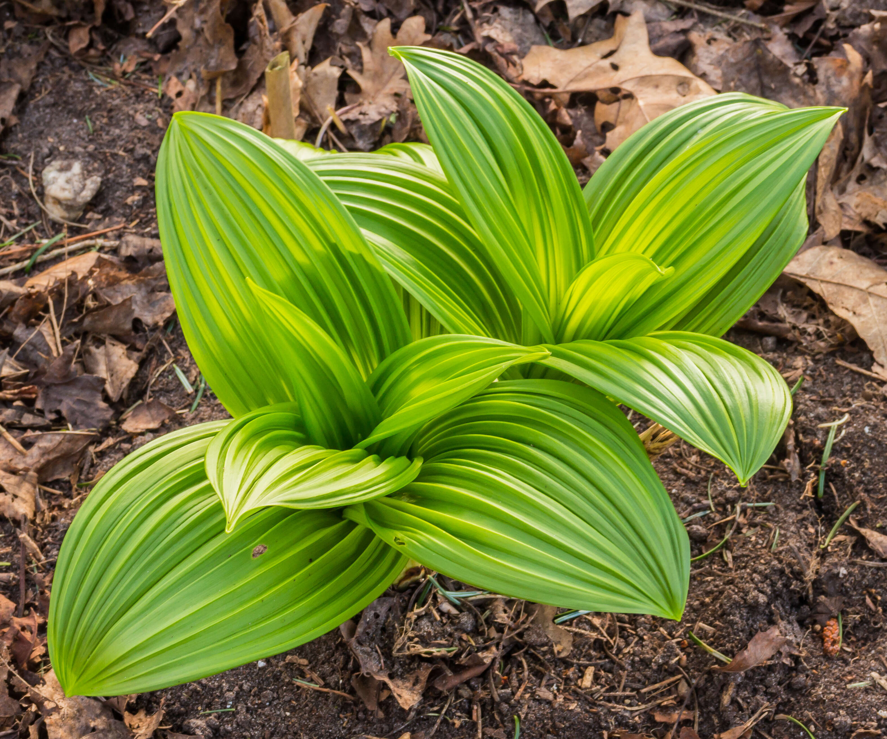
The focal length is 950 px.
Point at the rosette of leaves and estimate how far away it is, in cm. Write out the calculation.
Location: (432, 371)
Endpoints: (54, 589), (837, 116)
Span in pixels = √((837 - 54)² + (589 - 116)²) = 915 px
Real span ≈ 43.7 cm
Depth = focal length · real span / span in pixels = 950 · 43.7 / 915 = 45.4 cm
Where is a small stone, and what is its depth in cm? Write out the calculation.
Location: (67, 189)
Endpoints: (66, 220), (69, 160)
Span in pixels = √((69 - 66)² + (220 - 160)²) = 60 px
Real span ≈ 4.4 cm
Depth = focal length · real span / span in pixels = 950 · 4.4 / 60 = 69.7 cm
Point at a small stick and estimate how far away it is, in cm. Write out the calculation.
Location: (280, 97)
Endpoints: (277, 55), (283, 137)
Span in pixels = √((283 - 277)² + (137 - 55)²) = 82 px
Real span ≈ 5.7 cm
Depth = focal length · real span / span in pixels = 950 · 5.7 / 82 = 66.0 cm
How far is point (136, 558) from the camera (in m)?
0.430
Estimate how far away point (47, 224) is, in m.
0.688
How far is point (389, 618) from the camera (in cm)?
52.9
